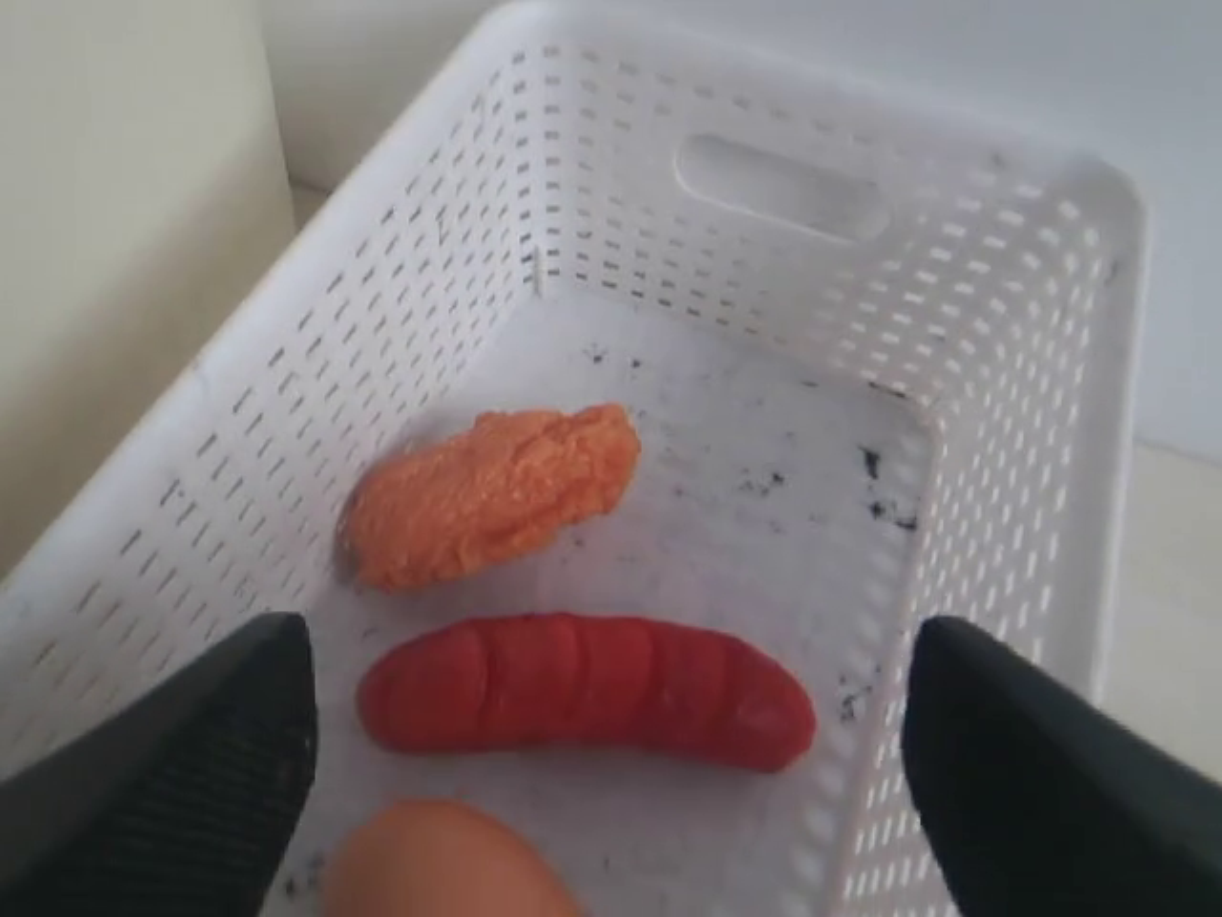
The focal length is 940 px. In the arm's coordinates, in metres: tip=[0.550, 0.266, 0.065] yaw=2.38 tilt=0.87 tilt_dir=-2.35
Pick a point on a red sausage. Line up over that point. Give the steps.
Red sausage: pixel (583, 690)
Where the gripper would land: (592, 793)
Error right in the image ≈ -0.004 m
Error up in the image ≈ 0.016 m
Image right, in the arm's axes = (cos(yaw), sin(yaw)) = (cos(2.38), sin(2.38)) = (-0.724, 0.690)
Image up, in the arm's axes = (-sin(yaw), cos(yaw)) = (-0.690, -0.724)
Move = error right · image right + error up · image up = -0.004 · (-0.724, 0.690) + 0.016 · (-0.690, -0.724) = (-0.008, -0.014) m
New position = tip + move = (0.550, 0.266) + (-0.008, -0.014) = (0.542, 0.252) m
Length of the move = √((-0.008)² + (-0.014)²) = 0.016 m
Lined up before moving (within 0.02 m)? 0.016 < 0.02, so yes
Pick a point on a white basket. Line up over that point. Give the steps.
White basket: pixel (993, 383)
Where the gripper would land: (592, 793)
Error right in the image ≈ 0.093 m
Error up in the image ≈ 0.092 m
Image right, in the arm's axes = (cos(yaw), sin(yaw)) = (cos(2.38), sin(2.38)) = (-0.724, 0.690)
Image up, in the arm's axes = (-sin(yaw), cos(yaw)) = (-0.690, -0.724)
Move = error right · image right + error up · image up = 0.093 · (-0.724, 0.690) + 0.092 · (-0.690, -0.724) = (-0.131, -0.002) m
New position = tip + move = (0.550, 0.266) + (-0.131, -0.002) = (0.419, 0.264) m
Length of the move = √((-0.131)² + (-0.002)²) = 0.131 m
Lined up before moving (within 0.02 m)? 0.131 ≥ 0.02, so no
